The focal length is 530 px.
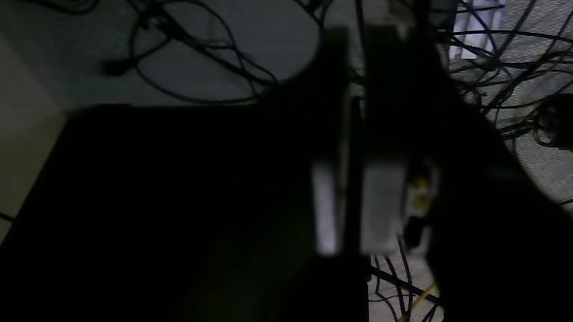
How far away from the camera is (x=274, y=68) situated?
3.124 ft

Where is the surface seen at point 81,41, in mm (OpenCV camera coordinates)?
(-351, -212, 960)

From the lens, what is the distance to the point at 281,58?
0.93 m

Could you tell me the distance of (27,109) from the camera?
111.5 cm

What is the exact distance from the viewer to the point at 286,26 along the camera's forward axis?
87.7 centimetres

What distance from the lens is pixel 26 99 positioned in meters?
1.09

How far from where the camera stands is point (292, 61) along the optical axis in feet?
3.07

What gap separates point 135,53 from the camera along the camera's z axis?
96.7cm

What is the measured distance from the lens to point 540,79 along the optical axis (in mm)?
899

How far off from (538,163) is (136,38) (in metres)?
0.82

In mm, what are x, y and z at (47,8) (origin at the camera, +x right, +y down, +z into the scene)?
(-391, -257, 917)

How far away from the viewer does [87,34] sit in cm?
94.6

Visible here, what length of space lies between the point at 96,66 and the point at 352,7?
1.587 ft

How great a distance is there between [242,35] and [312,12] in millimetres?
132

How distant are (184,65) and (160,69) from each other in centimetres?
4.7

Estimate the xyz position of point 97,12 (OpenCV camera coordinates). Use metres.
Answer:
(-0.308, -0.250, 0.907)

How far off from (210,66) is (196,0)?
14.0 cm
